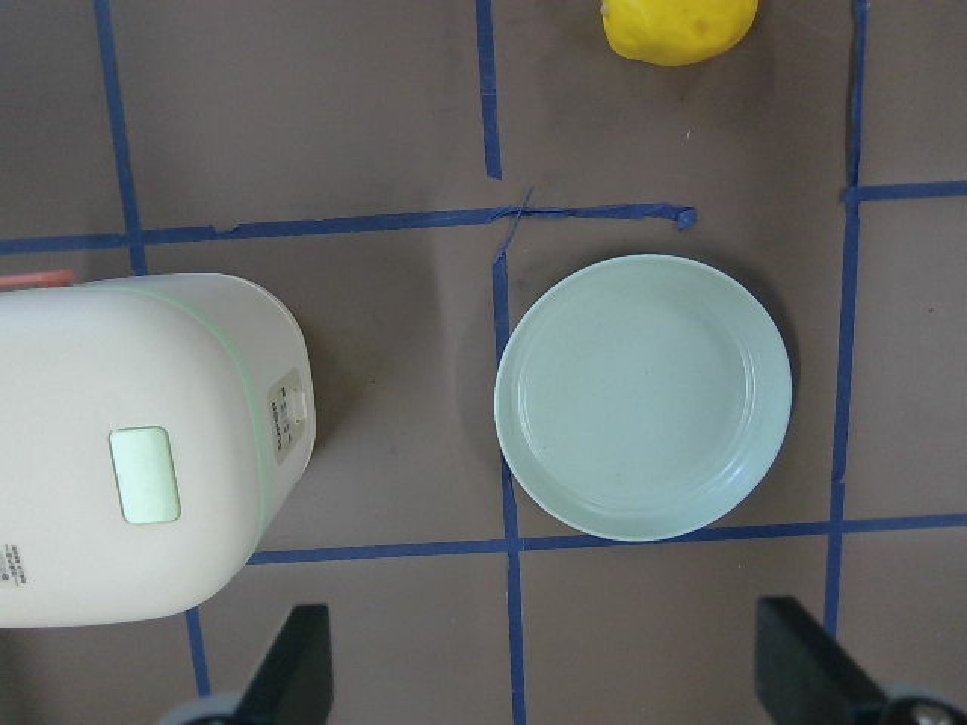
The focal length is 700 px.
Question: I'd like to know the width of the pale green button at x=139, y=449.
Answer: 25 mm

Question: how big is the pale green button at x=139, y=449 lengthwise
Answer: 44 mm

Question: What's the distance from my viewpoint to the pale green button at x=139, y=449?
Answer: 308 mm

